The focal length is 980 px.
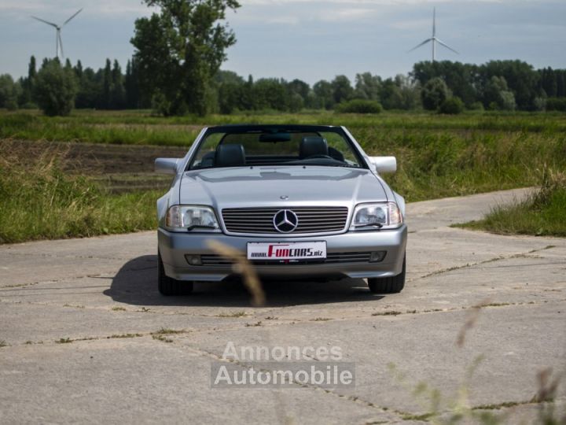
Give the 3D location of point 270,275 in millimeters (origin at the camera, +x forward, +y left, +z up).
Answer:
(6984, 87, -453)

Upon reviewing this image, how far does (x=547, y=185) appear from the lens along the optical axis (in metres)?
13.3

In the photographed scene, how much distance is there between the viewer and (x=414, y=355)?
539 cm

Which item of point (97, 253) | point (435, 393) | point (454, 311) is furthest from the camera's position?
point (97, 253)

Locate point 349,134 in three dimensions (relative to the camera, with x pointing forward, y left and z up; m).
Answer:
(8.76, -0.60, 0.70)

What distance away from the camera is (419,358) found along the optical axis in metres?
5.31

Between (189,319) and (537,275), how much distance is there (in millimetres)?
3331

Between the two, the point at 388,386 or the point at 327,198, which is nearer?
the point at 388,386

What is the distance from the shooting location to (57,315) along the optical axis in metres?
6.80

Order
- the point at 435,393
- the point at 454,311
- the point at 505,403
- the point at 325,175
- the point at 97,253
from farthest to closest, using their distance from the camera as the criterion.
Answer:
the point at 97,253
the point at 325,175
the point at 454,311
the point at 505,403
the point at 435,393

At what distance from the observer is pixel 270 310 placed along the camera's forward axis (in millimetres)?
6973

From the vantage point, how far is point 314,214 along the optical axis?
7094 millimetres

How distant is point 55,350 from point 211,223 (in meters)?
1.89

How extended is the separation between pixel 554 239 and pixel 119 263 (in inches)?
198

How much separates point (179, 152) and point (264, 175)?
32411 mm

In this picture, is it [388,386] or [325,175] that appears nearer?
[388,386]

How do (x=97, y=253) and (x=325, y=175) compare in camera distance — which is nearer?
(x=325, y=175)

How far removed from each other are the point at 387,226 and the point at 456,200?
9.66m

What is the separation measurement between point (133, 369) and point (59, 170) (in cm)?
909

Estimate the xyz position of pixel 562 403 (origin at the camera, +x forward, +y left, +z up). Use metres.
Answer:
(4.25, -1.22, -0.83)

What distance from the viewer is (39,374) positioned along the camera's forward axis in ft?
16.4

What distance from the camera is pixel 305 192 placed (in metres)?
7.29

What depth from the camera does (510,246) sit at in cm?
1066
